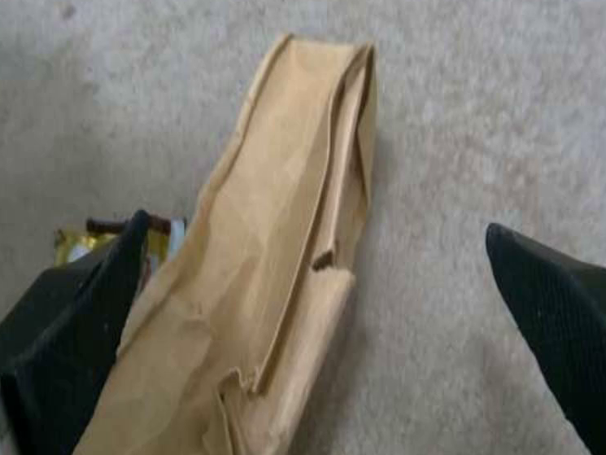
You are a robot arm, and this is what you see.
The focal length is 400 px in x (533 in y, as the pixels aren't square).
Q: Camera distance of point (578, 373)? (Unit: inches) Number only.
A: 3.5
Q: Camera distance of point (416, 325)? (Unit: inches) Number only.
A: 7.4
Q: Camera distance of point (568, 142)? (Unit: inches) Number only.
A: 8.7
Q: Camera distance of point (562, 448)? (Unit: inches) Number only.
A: 6.6
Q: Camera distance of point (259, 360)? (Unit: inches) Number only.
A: 5.2
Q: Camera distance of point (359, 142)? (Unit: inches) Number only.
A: 6.5
